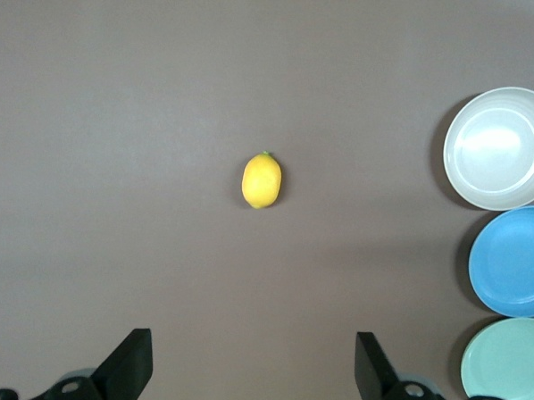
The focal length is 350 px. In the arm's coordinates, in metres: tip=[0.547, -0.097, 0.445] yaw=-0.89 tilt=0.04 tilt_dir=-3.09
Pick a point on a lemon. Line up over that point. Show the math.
Lemon: pixel (262, 173)
Where the gripper would land: (276, 223)
Offset right in the image ≈ -0.019 m
Offset up in the image ≈ 0.086 m
Image right, in the arm's axes = (cos(yaw), sin(yaw)) = (cos(-0.89), sin(-0.89)) = (0.629, -0.777)
Image up, in the arm's axes = (-sin(yaw), cos(yaw)) = (0.777, 0.629)
Move = offset right · image right + offset up · image up = -0.019 · (0.629, -0.777) + 0.086 · (0.777, 0.629) = (0.055, 0.069) m
New position = tip + move = (0.547, -0.097) + (0.055, 0.069) = (0.602, -0.028) m
Length of the move = √(0.055² + 0.069²) = 0.088 m
Lined up before moving (within 0.02 m)? 0.088 ≥ 0.02, so no
